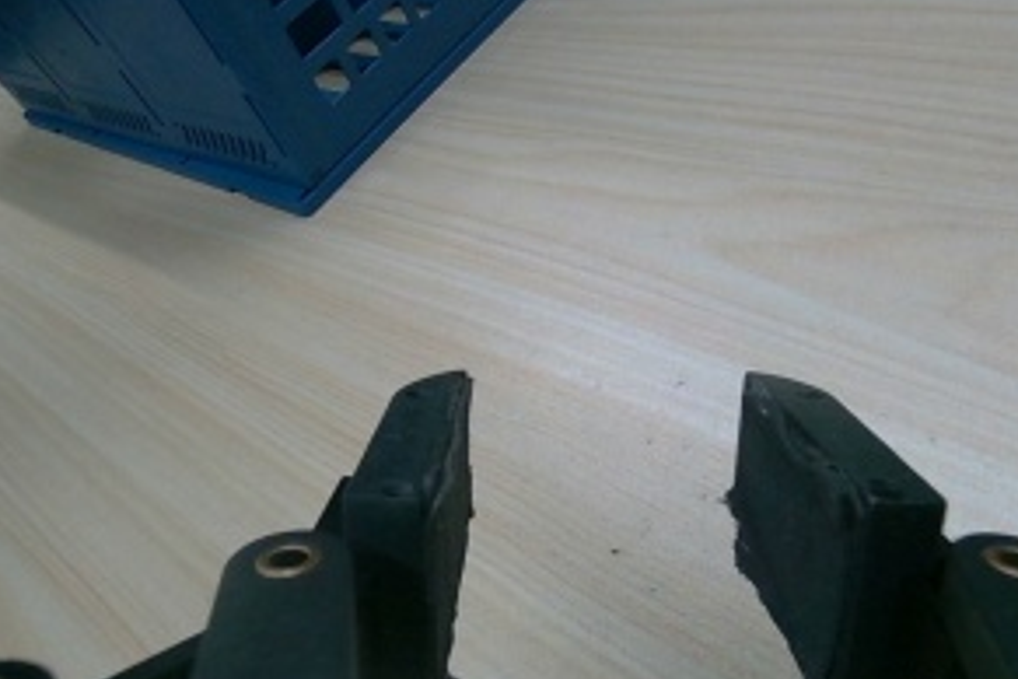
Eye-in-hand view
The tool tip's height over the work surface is 57 mm.
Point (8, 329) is 0 mm above the work surface.
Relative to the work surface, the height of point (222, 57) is 56 mm.
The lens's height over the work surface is 149 mm.
